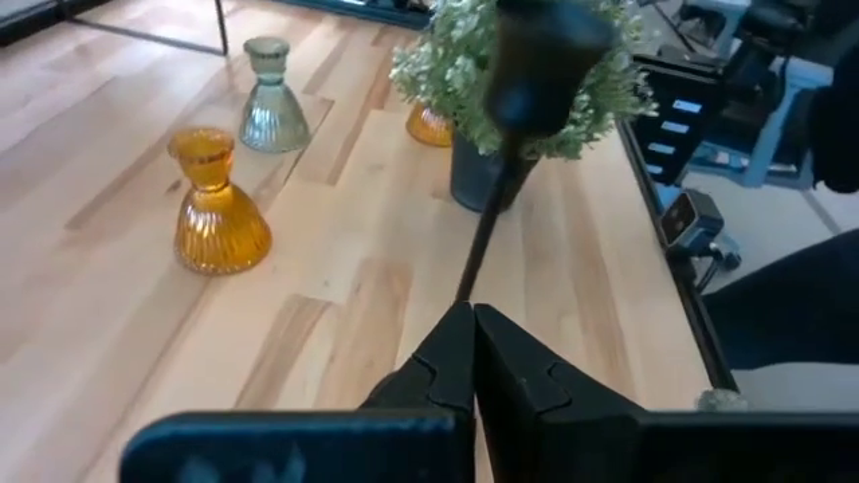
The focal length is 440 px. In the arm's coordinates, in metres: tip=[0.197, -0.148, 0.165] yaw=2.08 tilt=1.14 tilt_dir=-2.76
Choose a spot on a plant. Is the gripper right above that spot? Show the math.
Plant: pixel (439, 73)
Going straight down, the gripper lands: below the picture
Gap right in the picture ≈ 0.005 m
Gap up in the picture ≈ 0.232 m
Picture right, in the arm's axes = (cos(yaw), sin(yaw)) = (cos(2.08), sin(2.08)) = (-0.487, 0.873)
Picture up, in the arm's axes = (-sin(yaw), cos(yaw)) = (-0.873, -0.487)
Move = gap right × picture right + gap up × picture up = 0.005 × (-0.487, 0.873) + 0.232 × (-0.873, -0.487) = (-0.205, -0.109) m
Goal = tip + move = (0.197, -0.148) + (-0.205, -0.109) = (-0.008, -0.257) m
Distance to move = √((-0.205)² + (-0.109)²) = 0.232 m
Lined up (within 0.02 m)? 0.232 ≥ 0.02, so no
